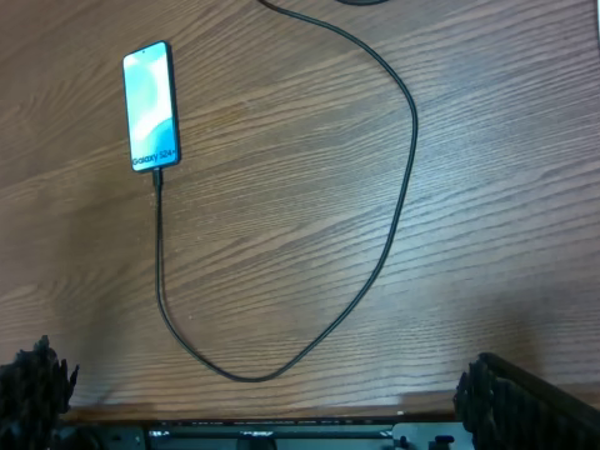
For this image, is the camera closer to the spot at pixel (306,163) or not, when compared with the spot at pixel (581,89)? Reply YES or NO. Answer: NO
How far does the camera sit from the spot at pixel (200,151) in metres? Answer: 0.486
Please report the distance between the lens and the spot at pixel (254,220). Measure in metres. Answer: 0.461
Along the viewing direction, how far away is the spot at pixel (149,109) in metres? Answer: 0.505
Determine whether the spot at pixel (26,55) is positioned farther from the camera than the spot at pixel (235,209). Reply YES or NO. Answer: YES
